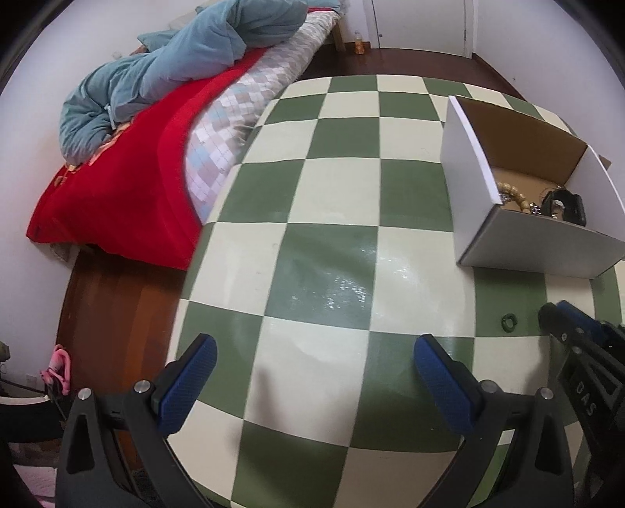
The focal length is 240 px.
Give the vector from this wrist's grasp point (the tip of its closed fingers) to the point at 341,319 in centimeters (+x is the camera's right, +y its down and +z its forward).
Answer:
(1.8, 0.2, 3.0)

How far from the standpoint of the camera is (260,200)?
222 millimetres

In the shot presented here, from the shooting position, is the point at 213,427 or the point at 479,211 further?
the point at 213,427

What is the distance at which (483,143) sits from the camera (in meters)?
0.164

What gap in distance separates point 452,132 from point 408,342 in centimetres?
16.5

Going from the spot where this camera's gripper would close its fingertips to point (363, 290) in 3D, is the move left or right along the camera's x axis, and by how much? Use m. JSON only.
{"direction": "right", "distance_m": 0.035}

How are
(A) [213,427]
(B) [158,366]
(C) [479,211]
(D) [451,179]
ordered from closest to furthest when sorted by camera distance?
(C) [479,211] < (A) [213,427] < (D) [451,179] < (B) [158,366]

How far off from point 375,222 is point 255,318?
0.120 meters

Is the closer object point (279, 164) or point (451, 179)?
point (451, 179)

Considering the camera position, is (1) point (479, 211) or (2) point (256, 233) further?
(2) point (256, 233)

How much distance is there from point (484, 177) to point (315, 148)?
0.605 feet

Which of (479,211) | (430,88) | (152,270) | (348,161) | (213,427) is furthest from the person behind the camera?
(152,270)

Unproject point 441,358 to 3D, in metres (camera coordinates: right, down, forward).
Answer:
(0.055, 0.040, 0.087)

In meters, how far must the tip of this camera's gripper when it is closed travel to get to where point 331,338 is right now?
0.032

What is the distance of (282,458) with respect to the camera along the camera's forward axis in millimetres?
126

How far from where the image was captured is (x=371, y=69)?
3.972 feet

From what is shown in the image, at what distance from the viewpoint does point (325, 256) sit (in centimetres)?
18.3

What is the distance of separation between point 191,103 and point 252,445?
0.458 m

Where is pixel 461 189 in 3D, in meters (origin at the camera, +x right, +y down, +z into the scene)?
(0.106, -0.054, 0.143)

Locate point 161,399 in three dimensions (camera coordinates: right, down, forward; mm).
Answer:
(-51, 45, 59)

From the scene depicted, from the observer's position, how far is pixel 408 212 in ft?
0.600

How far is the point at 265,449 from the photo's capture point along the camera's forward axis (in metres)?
0.131

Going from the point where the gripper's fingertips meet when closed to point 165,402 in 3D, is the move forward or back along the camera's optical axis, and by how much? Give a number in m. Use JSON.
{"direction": "back", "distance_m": 0.071}

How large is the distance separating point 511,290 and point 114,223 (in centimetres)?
70.7

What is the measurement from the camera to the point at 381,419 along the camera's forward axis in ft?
0.415

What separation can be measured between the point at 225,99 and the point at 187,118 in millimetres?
87

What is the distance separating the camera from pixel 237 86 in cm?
34.3
